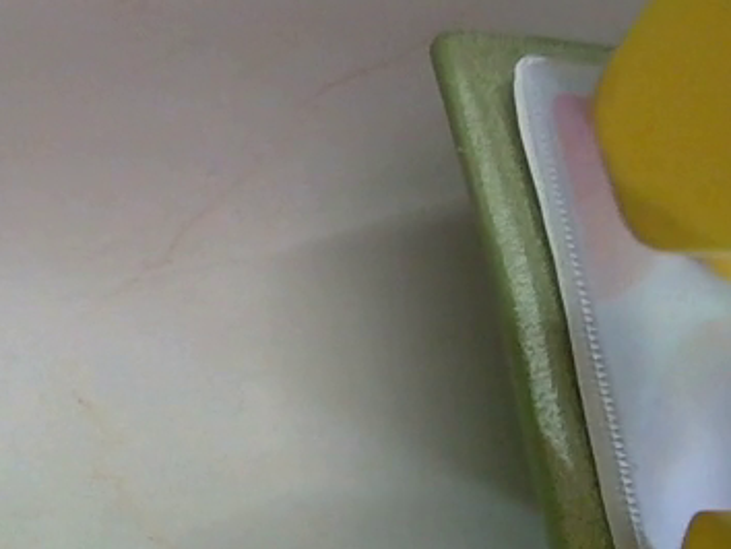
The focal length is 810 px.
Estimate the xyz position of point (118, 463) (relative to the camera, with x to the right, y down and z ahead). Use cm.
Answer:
(-3.8, 2.9, 12.1)

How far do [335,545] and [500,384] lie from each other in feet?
0.125

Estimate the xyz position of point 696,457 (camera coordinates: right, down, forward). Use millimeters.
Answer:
(47, 26, 123)

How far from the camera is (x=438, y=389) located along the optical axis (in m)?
0.137

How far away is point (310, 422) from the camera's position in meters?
0.130

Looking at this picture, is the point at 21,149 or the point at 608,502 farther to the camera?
the point at 21,149

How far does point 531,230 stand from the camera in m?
0.103

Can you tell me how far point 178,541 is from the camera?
0.122 m

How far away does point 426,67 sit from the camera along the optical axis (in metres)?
0.146

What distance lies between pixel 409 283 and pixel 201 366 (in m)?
0.037

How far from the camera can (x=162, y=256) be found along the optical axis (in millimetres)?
128

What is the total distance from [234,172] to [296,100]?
17 millimetres

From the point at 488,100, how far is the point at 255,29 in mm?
53

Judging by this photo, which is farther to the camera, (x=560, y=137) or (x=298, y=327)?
(x=298, y=327)

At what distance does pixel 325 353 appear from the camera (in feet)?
0.435

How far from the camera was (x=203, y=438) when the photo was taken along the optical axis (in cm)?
12.5

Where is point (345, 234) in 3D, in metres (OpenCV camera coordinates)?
(-0.004, -0.007, 0.137)

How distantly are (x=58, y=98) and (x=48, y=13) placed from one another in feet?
0.050

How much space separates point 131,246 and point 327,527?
5.4cm

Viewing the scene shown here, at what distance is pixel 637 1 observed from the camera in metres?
0.161
